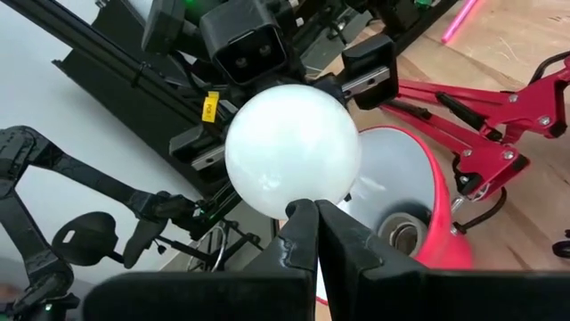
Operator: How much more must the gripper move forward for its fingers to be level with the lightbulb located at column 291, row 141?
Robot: about 23 millimetres
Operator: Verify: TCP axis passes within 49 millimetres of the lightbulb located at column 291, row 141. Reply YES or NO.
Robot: YES
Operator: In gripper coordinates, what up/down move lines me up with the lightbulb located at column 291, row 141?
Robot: up by 21 millimetres
